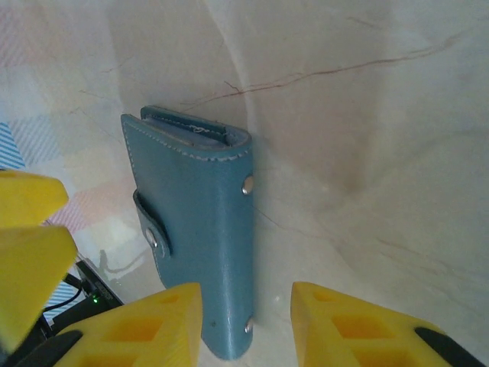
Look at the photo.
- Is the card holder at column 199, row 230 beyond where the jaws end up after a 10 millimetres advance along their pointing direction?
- yes
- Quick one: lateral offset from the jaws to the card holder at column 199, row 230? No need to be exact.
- left: 17 millimetres
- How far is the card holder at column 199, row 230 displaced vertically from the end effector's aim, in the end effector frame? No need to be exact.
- up: 8 millimetres
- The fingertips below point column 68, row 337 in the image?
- no
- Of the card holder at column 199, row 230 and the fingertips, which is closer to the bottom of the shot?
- the fingertips
